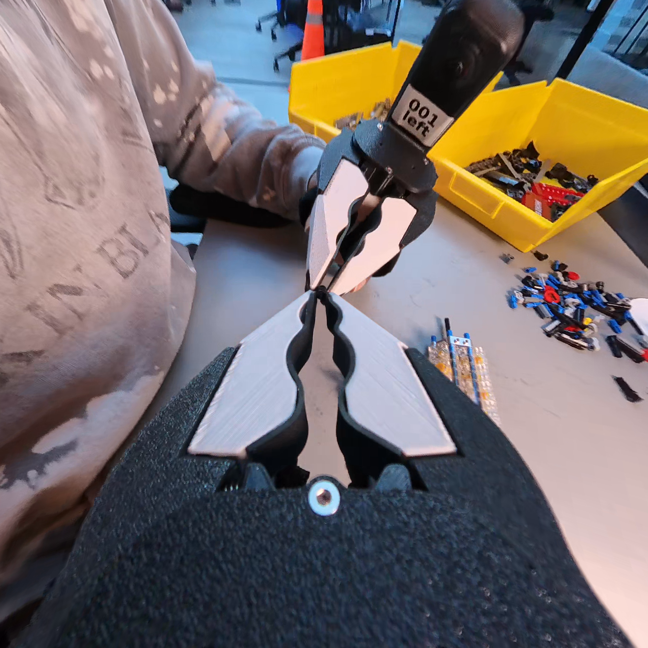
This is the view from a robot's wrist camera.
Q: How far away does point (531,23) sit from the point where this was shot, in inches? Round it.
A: 92 inches
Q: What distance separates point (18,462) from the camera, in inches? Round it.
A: 7 inches
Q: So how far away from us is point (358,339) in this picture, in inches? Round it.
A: 4 inches
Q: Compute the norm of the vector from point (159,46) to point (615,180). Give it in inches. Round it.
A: 19 inches
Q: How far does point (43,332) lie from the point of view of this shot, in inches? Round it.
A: 6 inches
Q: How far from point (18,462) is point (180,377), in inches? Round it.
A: 4 inches
